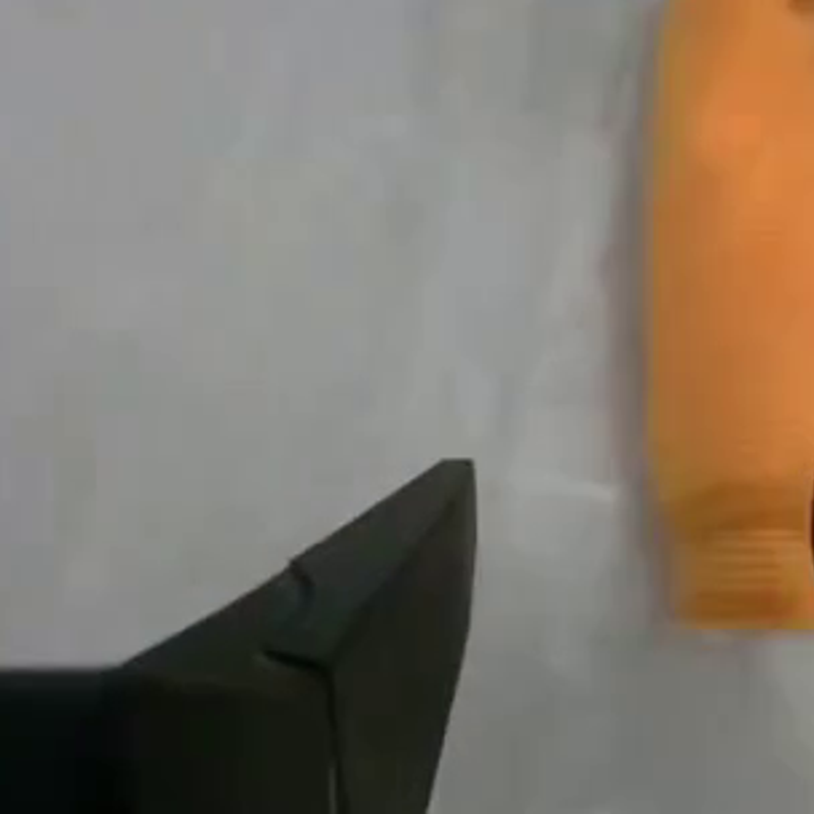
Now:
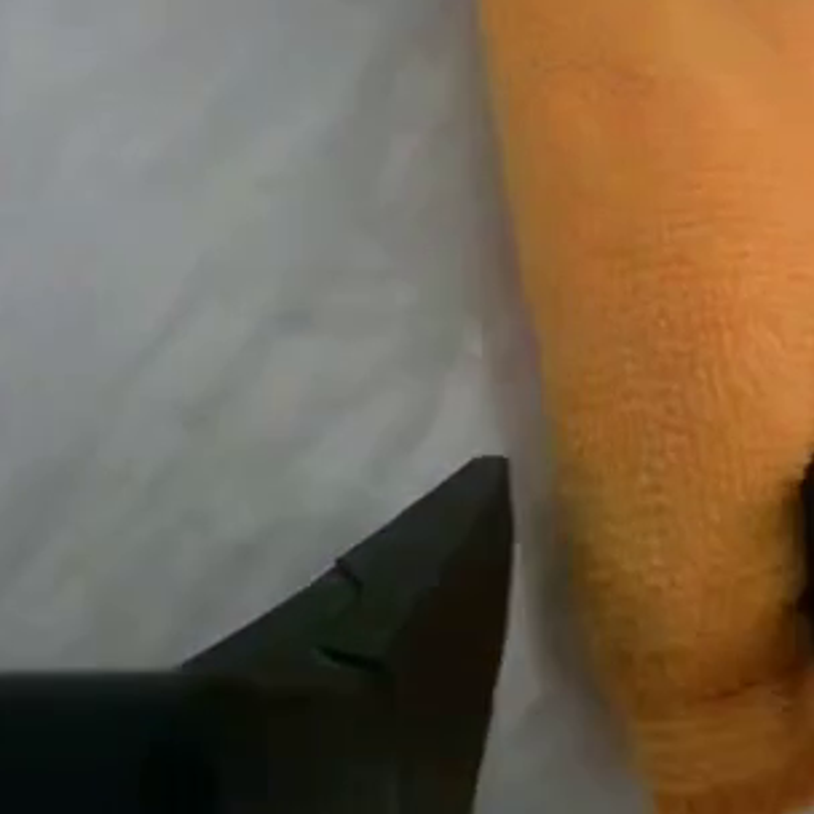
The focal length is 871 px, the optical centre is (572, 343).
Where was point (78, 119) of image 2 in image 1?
[452, 167]
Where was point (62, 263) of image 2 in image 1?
[476, 255]
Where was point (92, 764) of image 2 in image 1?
on the gripper
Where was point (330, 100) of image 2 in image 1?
[590, 115]
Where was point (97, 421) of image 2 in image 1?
[528, 342]
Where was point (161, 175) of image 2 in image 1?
[511, 189]
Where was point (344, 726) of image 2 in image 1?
on the gripper
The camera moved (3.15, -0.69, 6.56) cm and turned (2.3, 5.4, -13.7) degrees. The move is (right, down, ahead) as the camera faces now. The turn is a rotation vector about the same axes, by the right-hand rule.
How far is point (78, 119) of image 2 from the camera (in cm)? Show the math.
Same point in image 1: (452, 167)
Lens distortion: small
With the camera's turn undone = (452, 167) rotated by (-2.3, -5.4, 13.7) degrees = (411, 167)
Disparity in x = 411 - 78 = 333 px
Pixels from centre = 411 - 572 = -161 px
Depth = (focal length * move right - pixels from centre * move ahead) / disparity = (871 * 3.15 - (-161) * 6.56) / 333 = (2743.65 - (-1056.16)) / 333 = 3799.81 / 333 = 11.4 cm
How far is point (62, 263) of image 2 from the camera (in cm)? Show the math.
Same point in image 1: (476, 255)
Lens distortion: small
With the camera's turn undone = (476, 255) rotated by (-2.3, -5.4, 13.7) degrees = (413, 259)
Disparity in x = 413 - 62 = 351 px
Pixels from centre = 413 - 572 = -159 px
Depth = (focal length * move right - pixels from centre * move ahead) / disparity = (871 * 3.15 - (-159) * 6.56) / 351 = (2743.65 - (-1043.04)) / 351 = 3786.69 / 351 = 10.8 cm
